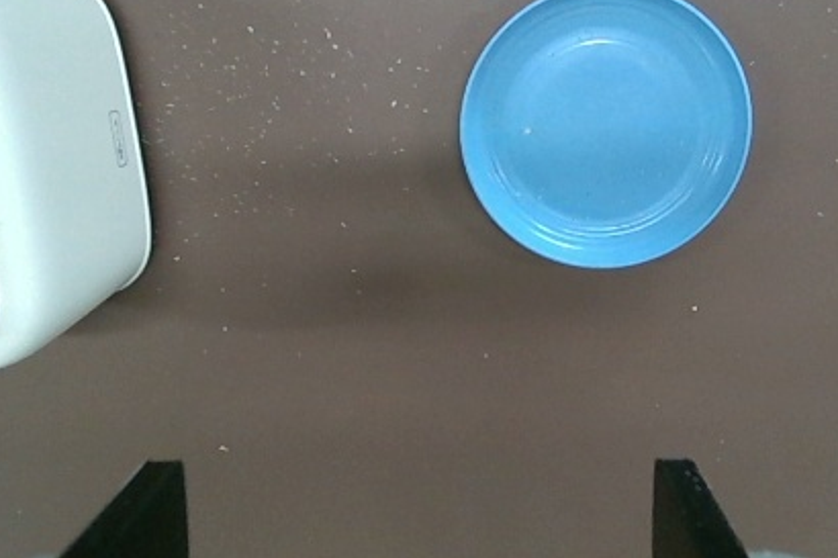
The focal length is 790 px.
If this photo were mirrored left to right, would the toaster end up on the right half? yes
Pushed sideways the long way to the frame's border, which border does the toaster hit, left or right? right
